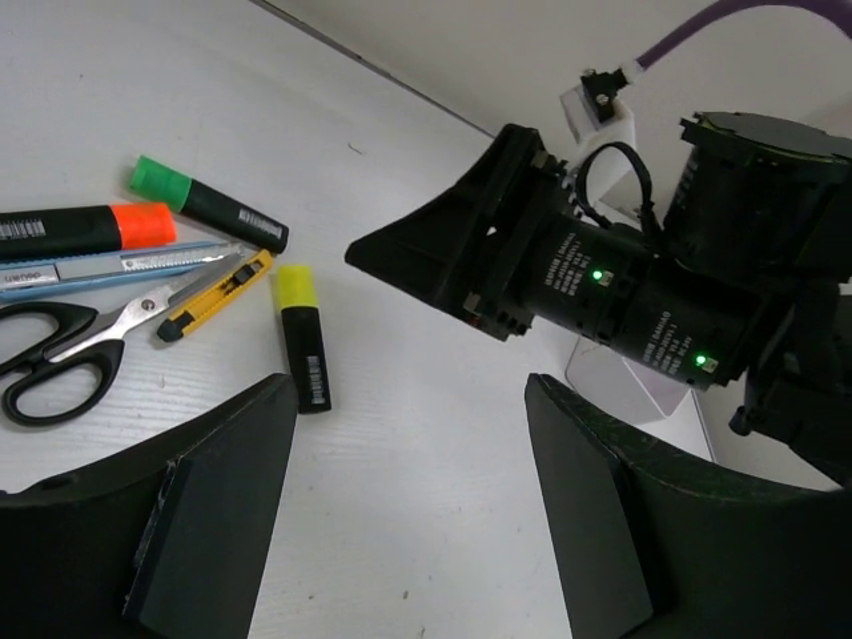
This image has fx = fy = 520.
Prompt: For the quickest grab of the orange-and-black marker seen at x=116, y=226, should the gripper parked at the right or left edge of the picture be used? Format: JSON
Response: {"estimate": "left"}

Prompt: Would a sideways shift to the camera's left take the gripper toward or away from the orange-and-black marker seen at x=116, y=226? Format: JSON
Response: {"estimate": "toward"}

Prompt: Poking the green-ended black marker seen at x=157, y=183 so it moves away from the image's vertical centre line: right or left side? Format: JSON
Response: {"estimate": "right"}

